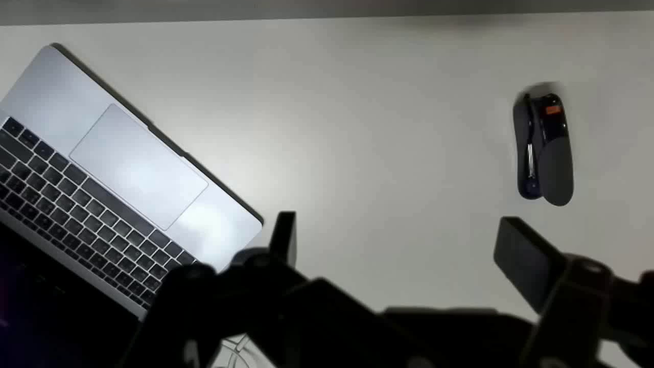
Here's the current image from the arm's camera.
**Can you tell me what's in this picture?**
An open laptop and a stapler rest on a pale tabletop, with the dark fingers of a gripper reaching in from the bottom edge.

**Pixel [109, 97] — depth?**
41.1 centimetres.

**Quick one: depth of the black stapler at pixel [553, 145]?**
41.1 centimetres.

**camera to the unfolded laptop at pixel [122, 176] distance pls**
43.5 centimetres.

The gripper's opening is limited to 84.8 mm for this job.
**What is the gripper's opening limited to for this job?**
It is limited to 84.8 mm.

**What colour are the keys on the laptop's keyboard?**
The keys are black.

**Measure the straight-line distance from the unfolded laptop at pixel [122, 176] to the black stapler at pixel [553, 145].**
48.6 centimetres.

